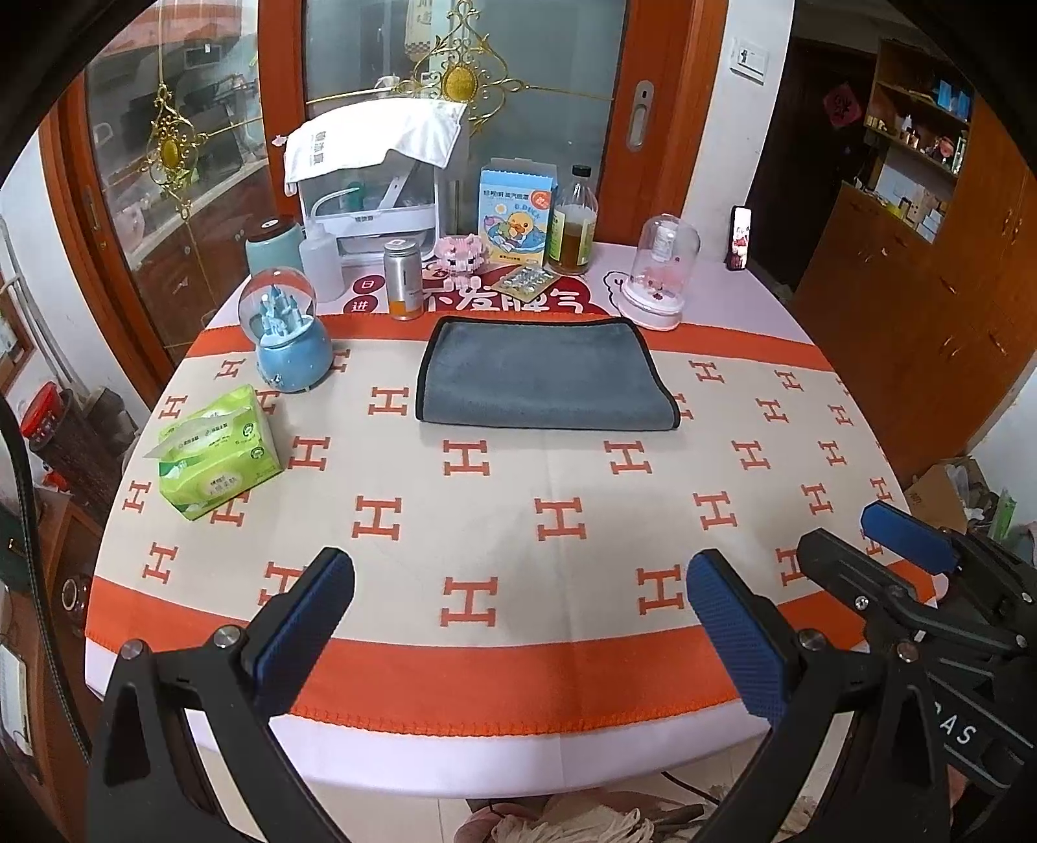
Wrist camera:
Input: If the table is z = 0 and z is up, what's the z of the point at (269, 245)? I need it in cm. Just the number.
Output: 11.4
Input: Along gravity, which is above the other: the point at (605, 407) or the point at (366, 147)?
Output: point at (366, 147)
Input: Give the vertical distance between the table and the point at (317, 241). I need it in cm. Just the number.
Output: 10.6
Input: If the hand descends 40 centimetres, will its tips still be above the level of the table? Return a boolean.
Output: false
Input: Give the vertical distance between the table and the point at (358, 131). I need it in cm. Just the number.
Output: 26.0
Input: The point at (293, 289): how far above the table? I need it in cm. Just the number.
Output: 12.3
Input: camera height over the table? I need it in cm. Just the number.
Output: 33.9
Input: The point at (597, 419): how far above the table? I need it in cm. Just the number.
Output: 1.7
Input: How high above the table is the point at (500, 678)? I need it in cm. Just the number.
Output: 0.0
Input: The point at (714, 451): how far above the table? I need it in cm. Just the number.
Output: 0.0
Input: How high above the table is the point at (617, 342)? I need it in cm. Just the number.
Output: 1.8
